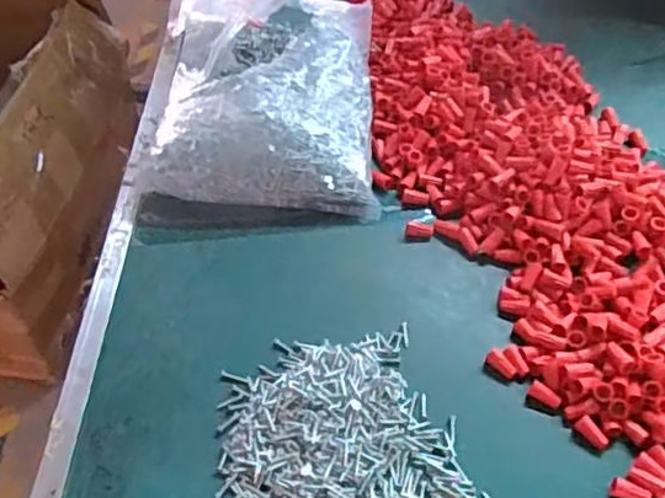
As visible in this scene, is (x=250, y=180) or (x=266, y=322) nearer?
(x=266, y=322)

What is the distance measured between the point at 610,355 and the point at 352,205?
23.4cm

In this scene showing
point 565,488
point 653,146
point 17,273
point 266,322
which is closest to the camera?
point 565,488

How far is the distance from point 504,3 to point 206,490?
2.019 ft

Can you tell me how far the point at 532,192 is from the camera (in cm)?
59.0

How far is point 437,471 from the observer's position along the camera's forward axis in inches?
18.37

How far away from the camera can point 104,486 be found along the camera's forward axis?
1.529ft

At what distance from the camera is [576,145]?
621 mm

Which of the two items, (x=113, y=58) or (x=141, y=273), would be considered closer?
(x=141, y=273)

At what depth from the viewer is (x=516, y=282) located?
56.0 cm

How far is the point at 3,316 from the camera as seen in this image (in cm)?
117.3

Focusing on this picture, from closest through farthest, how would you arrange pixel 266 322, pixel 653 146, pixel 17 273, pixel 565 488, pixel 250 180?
pixel 565 488, pixel 266 322, pixel 250 180, pixel 653 146, pixel 17 273

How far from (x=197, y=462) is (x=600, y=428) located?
267mm

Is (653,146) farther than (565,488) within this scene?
Yes

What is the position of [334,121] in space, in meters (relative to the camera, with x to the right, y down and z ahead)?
(0.001, -0.111, 0.628)

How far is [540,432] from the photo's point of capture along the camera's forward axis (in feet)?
1.61

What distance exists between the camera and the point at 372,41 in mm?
734

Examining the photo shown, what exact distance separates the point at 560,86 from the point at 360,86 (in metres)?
0.19

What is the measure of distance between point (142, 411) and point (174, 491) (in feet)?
0.22

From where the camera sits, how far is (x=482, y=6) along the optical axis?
80.3 centimetres

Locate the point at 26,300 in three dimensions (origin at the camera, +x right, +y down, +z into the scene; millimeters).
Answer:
(-508, 86, 1164)

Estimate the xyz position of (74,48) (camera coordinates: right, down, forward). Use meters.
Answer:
(-0.471, -0.366, 1.292)

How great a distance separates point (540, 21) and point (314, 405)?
1.713 feet
